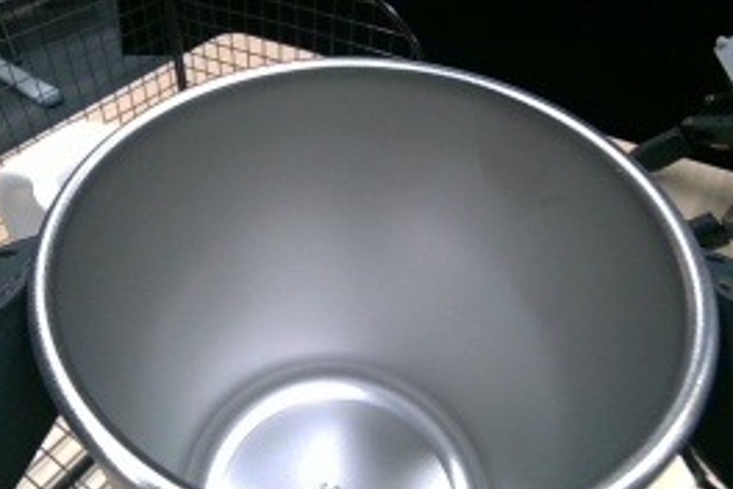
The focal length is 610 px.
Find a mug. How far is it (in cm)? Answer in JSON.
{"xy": [376, 312], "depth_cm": 14.1}
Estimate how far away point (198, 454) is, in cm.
12.8
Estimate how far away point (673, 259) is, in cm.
8.1
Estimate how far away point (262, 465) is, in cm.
13.1
